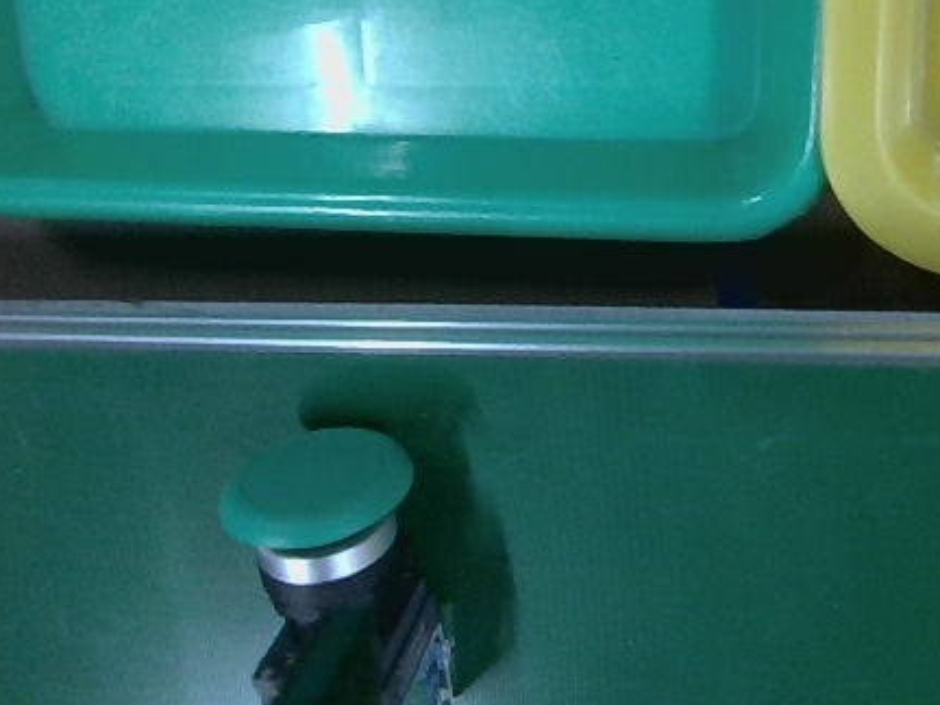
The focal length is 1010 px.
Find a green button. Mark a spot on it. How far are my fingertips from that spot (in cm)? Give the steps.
Where the fingertips would meet: pixel (679, 621), depth: about 16.0 cm
Green button: pixel (331, 484), depth: about 21.8 cm
Forward = object depth - fingertip depth = 21.8 - 16.0 = 5.8 cm
Right of the fingertips: about -7.1 cm
Down from the fingertips: about -0.9 cm
Straight-line distance = sqrt(forward^2 + right^2 + down^2) = sqrt(5.8^2 + (-7.1)^2 + (-0.9)^2) = 9.2 cm
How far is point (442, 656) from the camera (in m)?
0.23
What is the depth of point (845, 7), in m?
0.22
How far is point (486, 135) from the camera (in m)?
0.27
